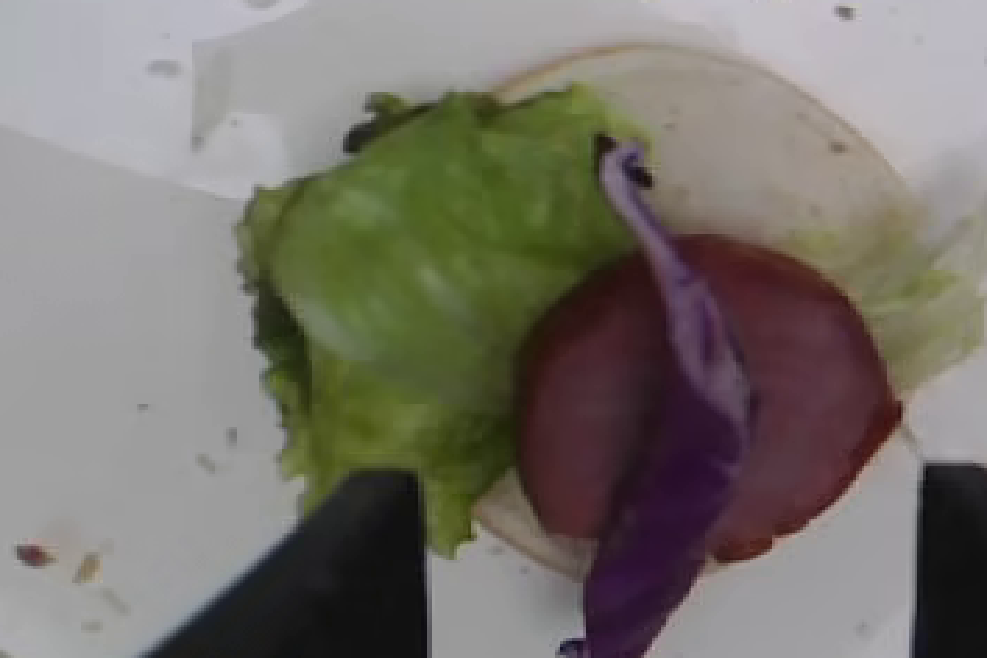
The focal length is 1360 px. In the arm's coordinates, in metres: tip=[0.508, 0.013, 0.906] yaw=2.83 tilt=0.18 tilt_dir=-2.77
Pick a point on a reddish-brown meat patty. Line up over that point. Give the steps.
Reddish-brown meat patty: pixel (595, 355)
Going straight down, the gripper lands at: (590, 310)
Offset right in the picture: about 0.000 m
Offset up in the picture: about -0.006 m
Picture right, in the arm's axes = (cos(yaw), sin(yaw)) = (cos(2.83), sin(2.83)) = (-0.952, 0.307)
Picture up, in the arm's axes = (-sin(yaw), cos(yaw)) = (-0.307, -0.952)
Move = offset right * picture right + offset up * picture up = 0.000 * (-0.952, 0.307) + (-0.006) * (-0.307, -0.952) = (0.002, 0.006) m
Target = tip + move = (0.508, 0.013) + (0.002, 0.006) = (0.510, 0.019) m
Length of the move = sqrt(0.002^2 + 0.006^2) = 0.006 m
Lined up before the move (within 0.02 m)? 0.006 < 0.02, so yes
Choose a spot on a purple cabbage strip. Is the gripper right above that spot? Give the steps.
Purple cabbage strip: pixel (651, 553)
Going straight down, the gripper lands at: (590, 310)
Offset right in the picture: about 0.008 m
Offset up in the picture: about -0.039 m
Picture right, in the arm's axes = (cos(yaw), sin(yaw)) = (cos(2.83), sin(2.83)) = (-0.952, 0.307)
Picture up, in the arm's axes = (-sin(yaw), cos(yaw)) = (-0.307, -0.952)
Move = offset right * picture right + offset up * picture up = 0.008 * (-0.952, 0.307) + (-0.039) * (-0.307, -0.952) = (0.004, 0.040) m
Target = tip + move = (0.508, 0.013) + (0.004, 0.040) = (0.512, 0.053) m
Length of the move = sqrt(0.004^2 + 0.040^2) = 0.040 m
Lined up (within 0.02 m)? 0.040 >= 0.02, so no
